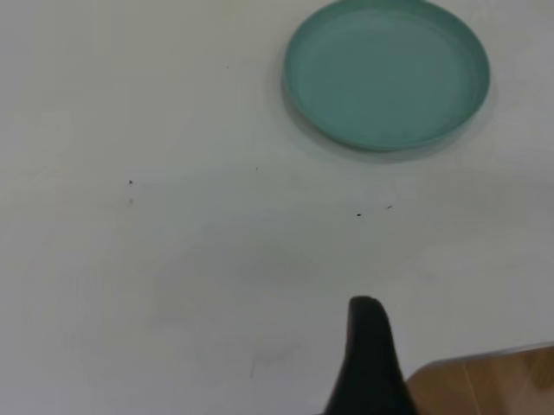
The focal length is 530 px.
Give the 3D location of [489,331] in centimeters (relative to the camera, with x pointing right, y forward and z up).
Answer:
(16.2, 42.1, -9.3)

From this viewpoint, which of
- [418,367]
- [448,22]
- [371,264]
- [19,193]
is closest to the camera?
[418,367]

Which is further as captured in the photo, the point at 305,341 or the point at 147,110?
the point at 147,110

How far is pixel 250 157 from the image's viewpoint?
1.649ft

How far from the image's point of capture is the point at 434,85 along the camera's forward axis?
532 mm

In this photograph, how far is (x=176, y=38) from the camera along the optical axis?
575 millimetres

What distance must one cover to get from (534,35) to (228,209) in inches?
14.73

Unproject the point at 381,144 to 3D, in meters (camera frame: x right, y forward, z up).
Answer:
(0.092, 0.495, 0.065)

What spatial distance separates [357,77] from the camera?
54.0 cm

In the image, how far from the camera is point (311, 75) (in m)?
0.540

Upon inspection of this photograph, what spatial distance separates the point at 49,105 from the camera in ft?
1.762

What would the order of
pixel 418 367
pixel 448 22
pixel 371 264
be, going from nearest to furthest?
pixel 418 367 < pixel 371 264 < pixel 448 22

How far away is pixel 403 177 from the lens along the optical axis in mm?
488

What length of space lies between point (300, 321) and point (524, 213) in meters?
0.219

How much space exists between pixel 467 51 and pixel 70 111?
40.2cm

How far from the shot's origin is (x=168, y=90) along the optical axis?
0.543 metres

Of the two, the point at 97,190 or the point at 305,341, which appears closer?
the point at 305,341

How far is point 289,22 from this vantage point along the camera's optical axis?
581 millimetres

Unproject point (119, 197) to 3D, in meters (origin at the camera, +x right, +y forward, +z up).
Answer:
(-0.150, 0.486, 0.015)

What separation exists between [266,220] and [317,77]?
168 millimetres

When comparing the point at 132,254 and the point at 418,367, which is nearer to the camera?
the point at 418,367

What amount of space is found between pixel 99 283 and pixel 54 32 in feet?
0.999

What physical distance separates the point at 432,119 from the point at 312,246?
0.177 m
